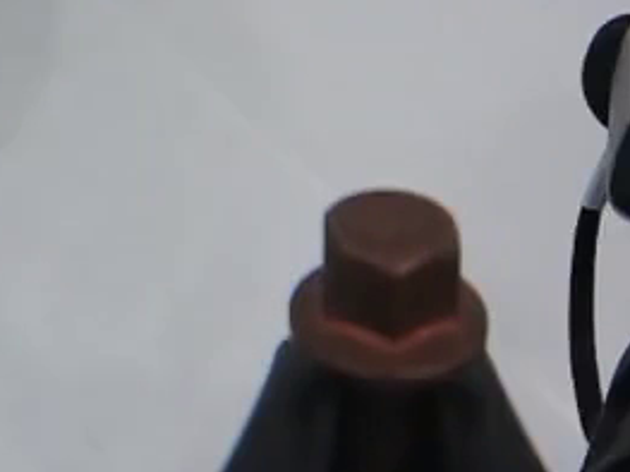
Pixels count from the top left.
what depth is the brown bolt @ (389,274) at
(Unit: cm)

9.7 cm

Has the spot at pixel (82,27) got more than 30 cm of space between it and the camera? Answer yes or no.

Yes

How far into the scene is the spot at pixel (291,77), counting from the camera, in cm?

63.6 cm

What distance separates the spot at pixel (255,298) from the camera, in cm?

61.7 cm

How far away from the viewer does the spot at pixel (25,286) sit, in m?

0.562 m

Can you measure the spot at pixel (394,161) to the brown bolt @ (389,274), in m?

0.535 m

